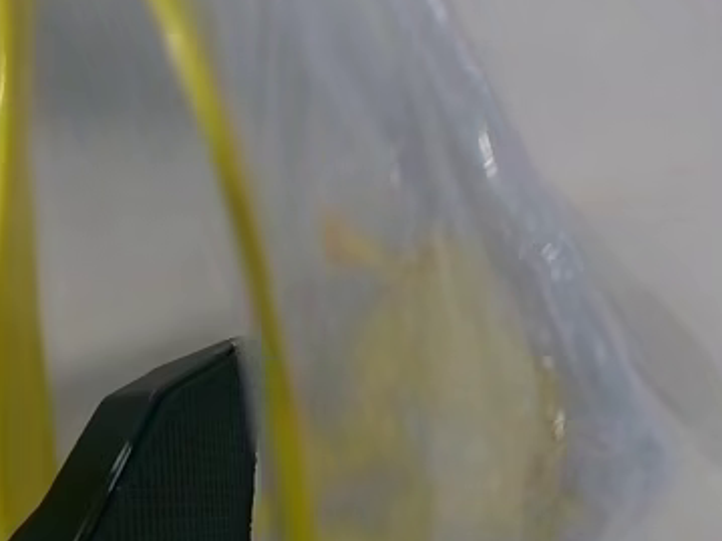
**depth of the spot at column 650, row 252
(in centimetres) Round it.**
The depth is 26 centimetres.

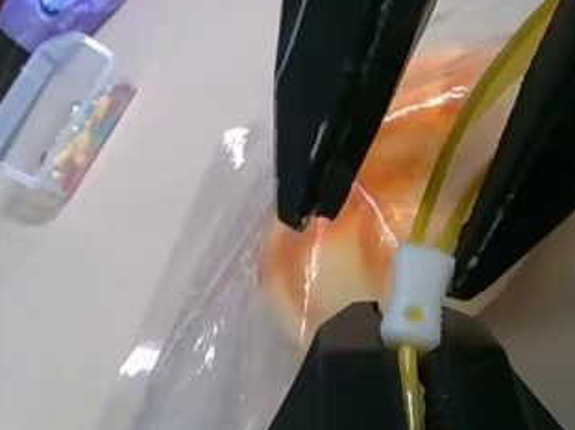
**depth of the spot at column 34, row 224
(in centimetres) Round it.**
The depth is 49 centimetres.

